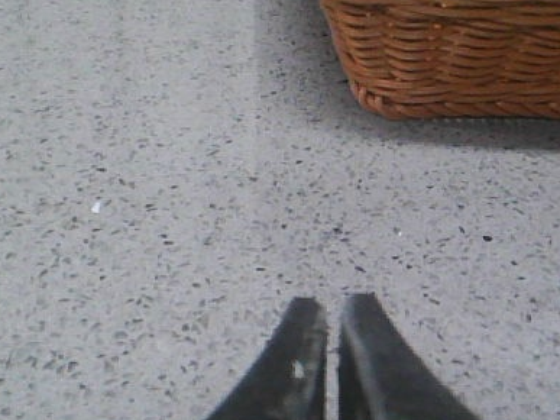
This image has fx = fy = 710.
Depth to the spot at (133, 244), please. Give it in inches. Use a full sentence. Relative to the camera, the spot at (133, 244) sits at a depth of 7.8 in.
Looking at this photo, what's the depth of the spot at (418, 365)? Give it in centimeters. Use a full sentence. The spot at (418, 365) sits 8.9 cm from the camera.
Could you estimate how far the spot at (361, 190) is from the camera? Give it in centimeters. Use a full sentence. The depth of the spot at (361, 190) is 22.4 cm.
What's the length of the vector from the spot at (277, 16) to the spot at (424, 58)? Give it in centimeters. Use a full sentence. In the real scene, the spot at (277, 16) and the spot at (424, 58) are separated by 11.2 cm, point to point.
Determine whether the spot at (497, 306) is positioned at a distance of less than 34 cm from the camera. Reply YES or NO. YES
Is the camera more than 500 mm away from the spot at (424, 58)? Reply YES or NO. NO
